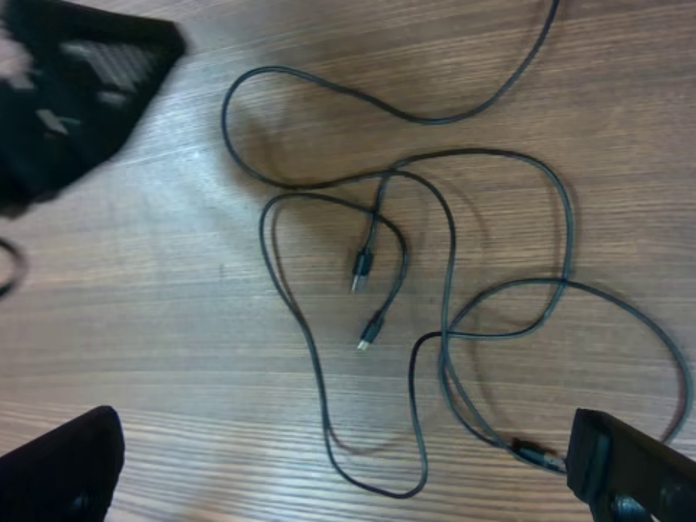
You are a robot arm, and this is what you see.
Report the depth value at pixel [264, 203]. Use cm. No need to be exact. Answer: Around 36 centimetres.
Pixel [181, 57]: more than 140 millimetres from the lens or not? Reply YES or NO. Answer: YES
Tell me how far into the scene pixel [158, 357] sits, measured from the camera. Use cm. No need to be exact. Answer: Close to 42 centimetres.
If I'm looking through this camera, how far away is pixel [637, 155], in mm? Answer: Pixel [637, 155] sits about 282 millimetres away.
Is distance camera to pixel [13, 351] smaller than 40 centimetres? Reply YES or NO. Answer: NO
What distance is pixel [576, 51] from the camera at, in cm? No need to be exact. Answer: 28 centimetres or so.
